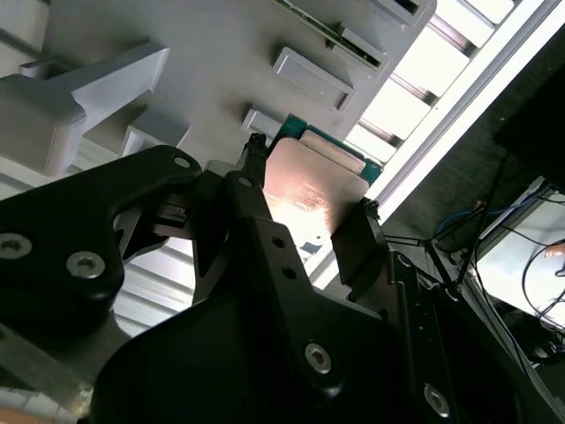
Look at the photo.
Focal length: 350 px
Which would the camera see as farther away: the surface at x=544, y=286 or the surface at x=483, y=74? -> The surface at x=544, y=286.
Which would the camera see as farther away: the surface at x=457, y=230 or the surface at x=169, y=135? -> The surface at x=457, y=230.
Which would the camera see as farther away: the surface at x=61, y=289 or the surface at x=437, y=357? -> The surface at x=437, y=357.
What is the distance between the camera and the surface at x=350, y=205? -> About 148 mm.
What is the distance between the surface at x=437, y=357 and the surface at x=61, y=289, measured point to point? -> About 76 mm.
How distant is the surface at x=350, y=205 from the surface at x=544, y=286? -> About 1562 mm.
